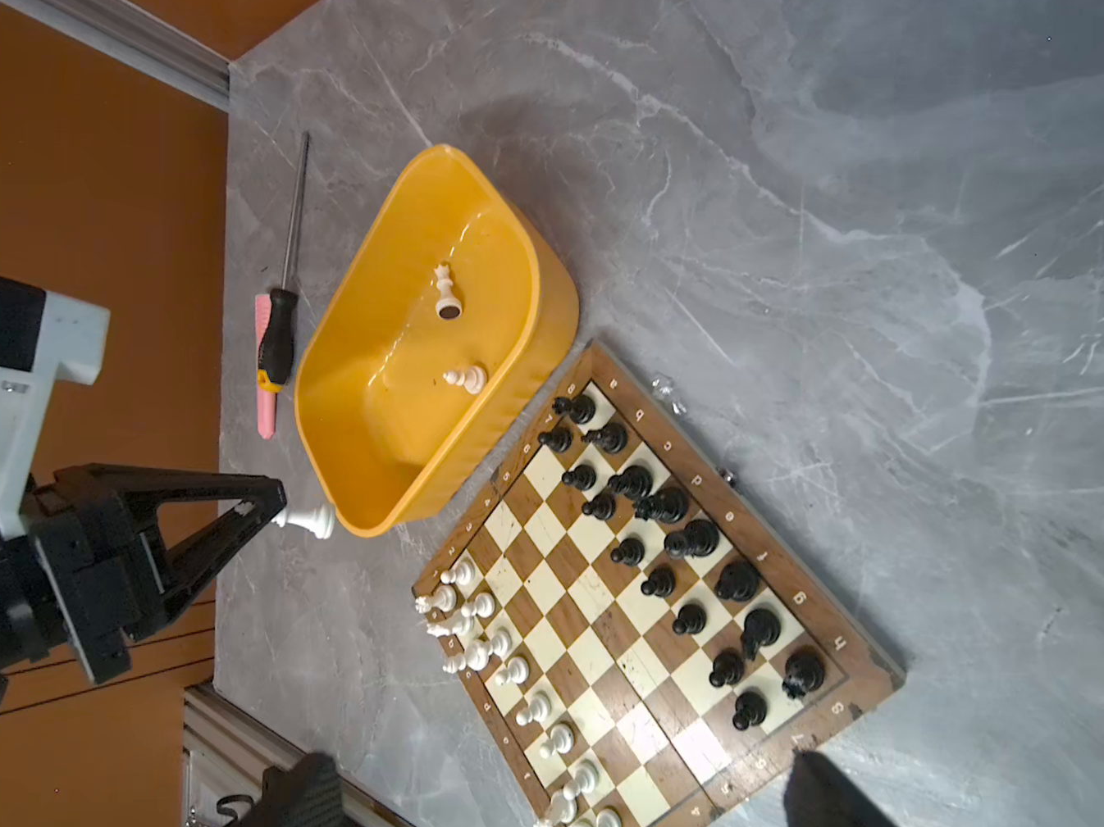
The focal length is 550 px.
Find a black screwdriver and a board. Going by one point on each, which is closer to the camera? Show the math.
Black screwdriver: at (276, 356), depth ≈ 55.5 cm
Board: at (619, 674), depth ≈ 33.7 cm
Depths: 33.7 < 55.5
Closer to the camera: board
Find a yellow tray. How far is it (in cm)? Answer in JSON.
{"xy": [395, 431], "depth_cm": 47.6}
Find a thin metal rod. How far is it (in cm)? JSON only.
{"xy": [286, 284], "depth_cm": 57.3}
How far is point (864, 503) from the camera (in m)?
0.28
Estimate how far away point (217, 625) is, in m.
0.67
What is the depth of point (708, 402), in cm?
32.2
